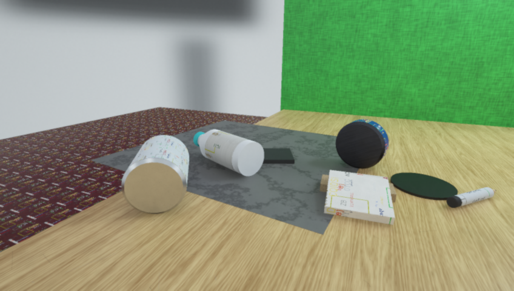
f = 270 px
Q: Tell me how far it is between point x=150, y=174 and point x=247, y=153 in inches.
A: Approx. 6in.
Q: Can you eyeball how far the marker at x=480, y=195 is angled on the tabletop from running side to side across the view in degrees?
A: Approx. 22°.
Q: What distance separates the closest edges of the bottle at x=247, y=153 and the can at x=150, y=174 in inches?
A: Approx. 2in.
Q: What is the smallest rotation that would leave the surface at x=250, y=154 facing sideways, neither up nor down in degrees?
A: Approx. 0°.
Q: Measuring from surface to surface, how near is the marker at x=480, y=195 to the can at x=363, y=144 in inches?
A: Approx. 4in.
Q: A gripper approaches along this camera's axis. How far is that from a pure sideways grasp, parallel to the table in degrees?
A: Approx. 18°.
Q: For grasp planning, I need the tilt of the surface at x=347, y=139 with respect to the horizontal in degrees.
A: Approx. 90°.
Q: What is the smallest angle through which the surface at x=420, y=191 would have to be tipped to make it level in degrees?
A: Approx. 0°.
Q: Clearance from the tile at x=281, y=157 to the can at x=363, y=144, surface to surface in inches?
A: Approx. 3in.
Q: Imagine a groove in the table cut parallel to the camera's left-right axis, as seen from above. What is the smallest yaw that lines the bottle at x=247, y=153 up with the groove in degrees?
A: Approx. 47°.
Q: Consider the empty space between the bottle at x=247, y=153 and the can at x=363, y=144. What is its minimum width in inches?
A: Approx. 5in.
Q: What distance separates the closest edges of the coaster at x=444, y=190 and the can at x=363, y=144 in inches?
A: Approx. 1in.
